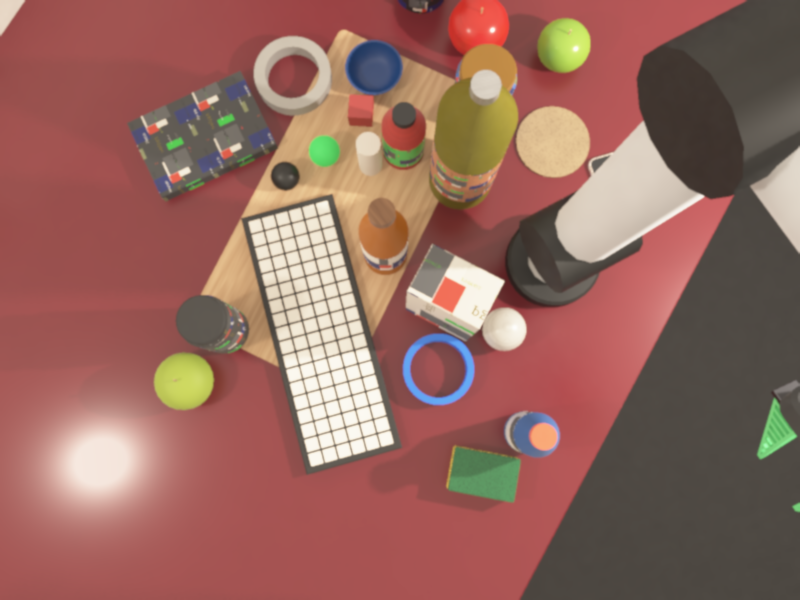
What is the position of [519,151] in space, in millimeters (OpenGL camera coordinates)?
(168, 208, -1033)

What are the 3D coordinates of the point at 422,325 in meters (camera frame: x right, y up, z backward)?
(0.031, -0.035, -1.004)

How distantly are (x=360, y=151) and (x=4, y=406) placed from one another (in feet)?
1.923

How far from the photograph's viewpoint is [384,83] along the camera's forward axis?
104.6 cm

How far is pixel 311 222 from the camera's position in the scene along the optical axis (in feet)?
3.299

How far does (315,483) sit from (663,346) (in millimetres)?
1176

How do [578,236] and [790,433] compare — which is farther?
[578,236]

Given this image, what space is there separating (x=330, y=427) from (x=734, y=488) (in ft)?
4.164

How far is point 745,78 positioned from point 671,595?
1685 millimetres

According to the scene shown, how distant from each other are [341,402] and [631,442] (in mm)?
1089

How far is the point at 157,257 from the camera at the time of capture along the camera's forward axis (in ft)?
3.334

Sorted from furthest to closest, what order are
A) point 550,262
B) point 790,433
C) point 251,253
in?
point 251,253 → point 550,262 → point 790,433

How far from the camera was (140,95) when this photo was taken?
3.438 ft

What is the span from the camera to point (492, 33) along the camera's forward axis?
99.0 cm

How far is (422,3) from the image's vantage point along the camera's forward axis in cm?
103.2

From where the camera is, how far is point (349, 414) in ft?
3.184

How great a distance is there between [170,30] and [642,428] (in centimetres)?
139.6

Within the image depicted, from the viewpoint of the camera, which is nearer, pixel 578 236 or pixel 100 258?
pixel 578 236

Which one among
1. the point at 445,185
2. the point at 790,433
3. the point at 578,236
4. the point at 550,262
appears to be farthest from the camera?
the point at 445,185

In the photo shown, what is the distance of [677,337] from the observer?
6.085 feet

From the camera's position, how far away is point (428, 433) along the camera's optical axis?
0.984 m

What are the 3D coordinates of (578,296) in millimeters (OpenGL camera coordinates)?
(236, 5, -975)

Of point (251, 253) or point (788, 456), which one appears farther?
point (788, 456)
